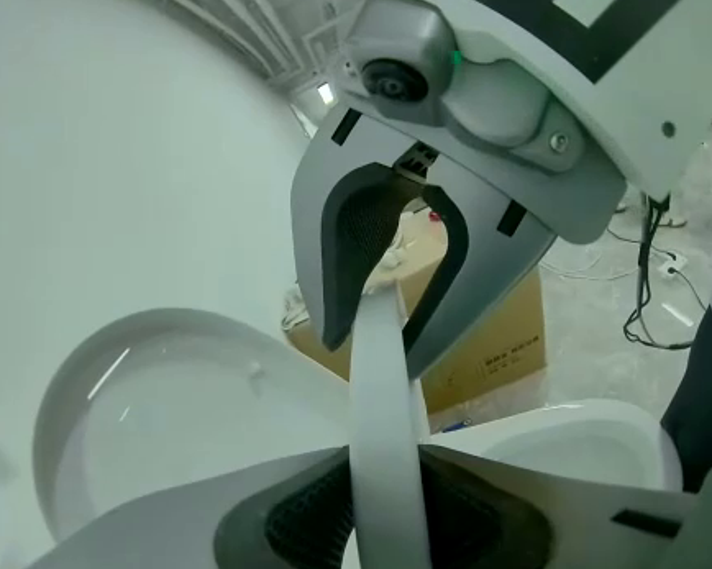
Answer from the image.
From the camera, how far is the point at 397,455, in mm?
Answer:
59 mm
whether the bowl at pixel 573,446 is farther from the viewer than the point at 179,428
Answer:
yes
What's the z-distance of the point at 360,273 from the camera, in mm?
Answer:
145 mm
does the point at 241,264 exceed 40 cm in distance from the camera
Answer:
yes
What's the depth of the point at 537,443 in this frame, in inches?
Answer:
14.1 in
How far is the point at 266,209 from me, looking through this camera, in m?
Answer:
1.110 m
